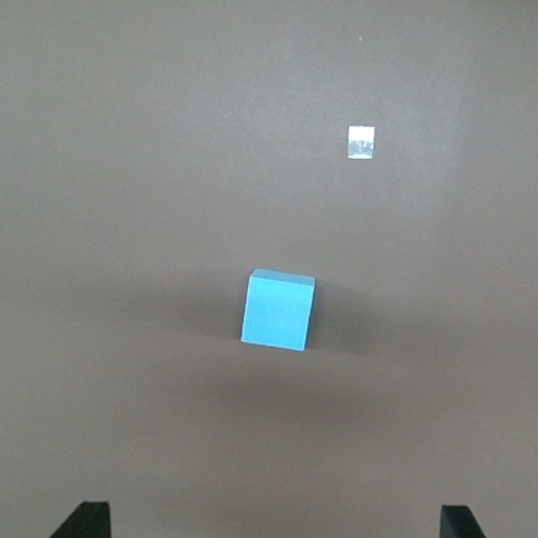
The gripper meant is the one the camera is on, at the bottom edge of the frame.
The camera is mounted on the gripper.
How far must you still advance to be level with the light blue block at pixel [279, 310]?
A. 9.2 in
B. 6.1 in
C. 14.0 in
C
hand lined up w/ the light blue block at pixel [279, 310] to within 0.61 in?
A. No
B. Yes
A
